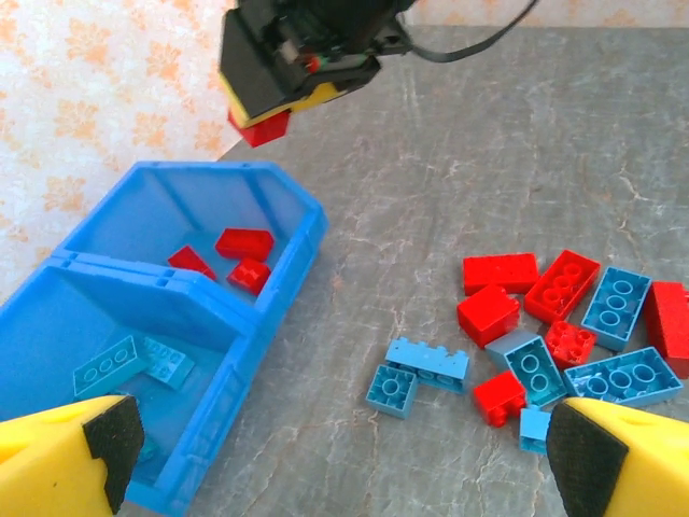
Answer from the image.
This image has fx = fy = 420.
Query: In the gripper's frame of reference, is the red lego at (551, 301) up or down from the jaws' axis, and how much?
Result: Move 11.0 cm down.
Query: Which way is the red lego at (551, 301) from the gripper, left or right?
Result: It's right for the red lego at (551, 301).
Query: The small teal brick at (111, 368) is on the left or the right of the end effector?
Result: Pretty sure it's left.
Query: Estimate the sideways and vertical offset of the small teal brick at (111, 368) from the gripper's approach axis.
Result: Shift 21.9 cm left and 19.3 cm down.
